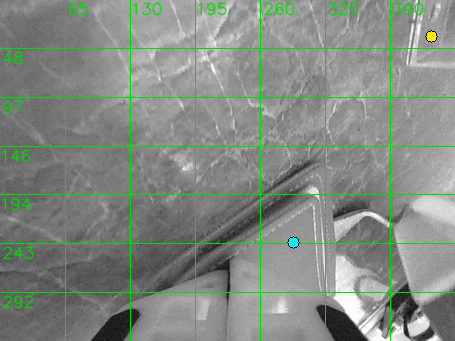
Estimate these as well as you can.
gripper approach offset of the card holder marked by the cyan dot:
0.017 meters
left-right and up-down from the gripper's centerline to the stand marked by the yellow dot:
right by 0.090 meters, up by 0.072 meters
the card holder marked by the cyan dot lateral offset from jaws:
right by 0.026 meters
